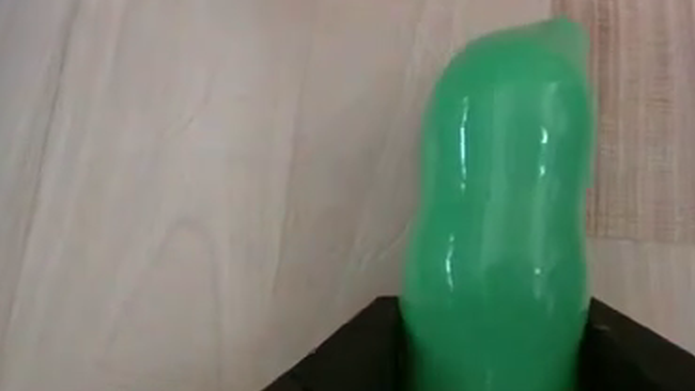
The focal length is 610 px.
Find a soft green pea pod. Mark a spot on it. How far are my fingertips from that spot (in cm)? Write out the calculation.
Where the fingertips would meet: pixel (467, 324), depth ≈ 11.0 cm
Soft green pea pod: pixel (494, 249), depth ≈ 8.2 cm
Ahead = object depth − fingertip depth = 8.2 − 11.0 = -2.8 cm
Right of the fingertips ≈ 0.1 cm
Down from the fingertips ≈ -1.5 cm
Distance = √(ahead² + right² + down²) = √((-2.8)² + 0.1² + (-1.5)²) = 3.2 cm
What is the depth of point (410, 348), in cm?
8.7
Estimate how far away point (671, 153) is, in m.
0.109
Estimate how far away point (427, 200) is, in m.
0.089
